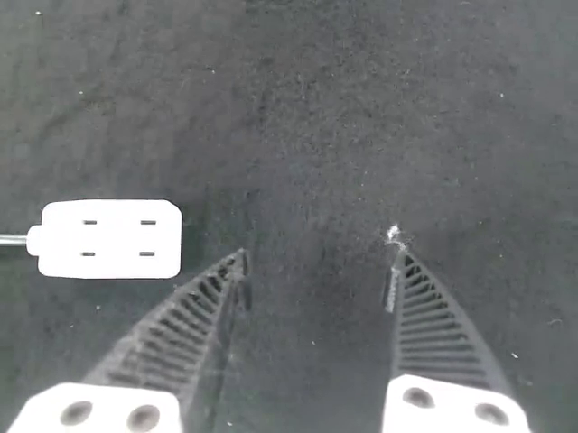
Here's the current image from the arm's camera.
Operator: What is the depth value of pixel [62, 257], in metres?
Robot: That's 0.15 m.
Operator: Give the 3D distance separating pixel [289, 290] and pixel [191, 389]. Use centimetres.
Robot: roughly 9 cm
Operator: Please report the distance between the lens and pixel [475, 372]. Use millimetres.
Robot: The camera is 84 mm from pixel [475, 372].
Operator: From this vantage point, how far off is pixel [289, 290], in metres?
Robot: That's 0.17 m.
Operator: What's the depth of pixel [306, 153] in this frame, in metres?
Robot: Looks like 0.19 m.
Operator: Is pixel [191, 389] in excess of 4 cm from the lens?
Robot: yes
